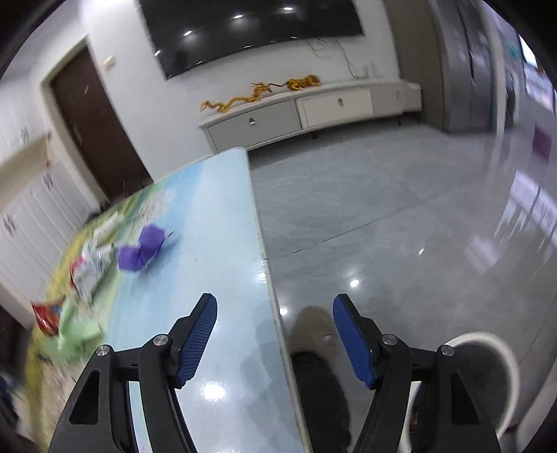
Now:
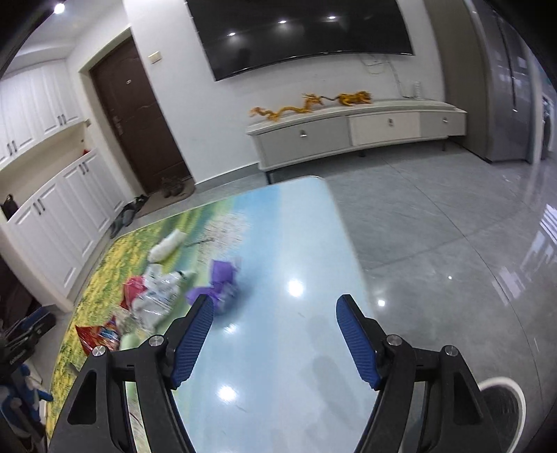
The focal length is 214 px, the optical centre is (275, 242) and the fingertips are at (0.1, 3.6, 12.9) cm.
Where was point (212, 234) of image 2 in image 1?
[143, 211]
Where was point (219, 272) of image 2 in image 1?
[141, 237]
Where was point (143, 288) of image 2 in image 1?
[81, 261]
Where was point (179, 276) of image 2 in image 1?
[111, 247]
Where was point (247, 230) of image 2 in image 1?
[171, 201]
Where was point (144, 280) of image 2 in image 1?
[82, 255]
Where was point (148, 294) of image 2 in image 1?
[84, 265]
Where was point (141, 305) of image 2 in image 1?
[80, 277]
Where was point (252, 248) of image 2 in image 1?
[171, 214]
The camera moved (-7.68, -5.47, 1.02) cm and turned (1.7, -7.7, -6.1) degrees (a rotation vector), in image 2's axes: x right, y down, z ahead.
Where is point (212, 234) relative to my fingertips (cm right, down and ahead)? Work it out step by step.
In image 1: (143, 211)
Lens distortion: too large to triangulate
Estimated depth ≈ 35.0 cm
Right of the camera ≈ -10.8 cm
Down from the camera ≈ -1.3 cm
Offset = (right, down, depth) − fingertips = (-10.8, -1.3, 35.0) − (0.1, 3.6, 12.9) = (-10.9, -4.9, 22.1) cm
Between the fingers? no
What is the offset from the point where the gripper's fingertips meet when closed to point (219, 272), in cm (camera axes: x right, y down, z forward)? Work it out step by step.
In image 1: (141, 237)
Lens distortion: too large to triangulate
Estimated depth ≈ 22.3 cm
Right of the camera ≈ -6.1 cm
Down from the camera ≈ 3.2 cm
Offset = (right, down, depth) − fingertips = (-6.1, 3.2, 22.3) − (0.1, 3.6, 12.9) = (-6.2, -0.4, 9.4) cm
Between the fingers? no
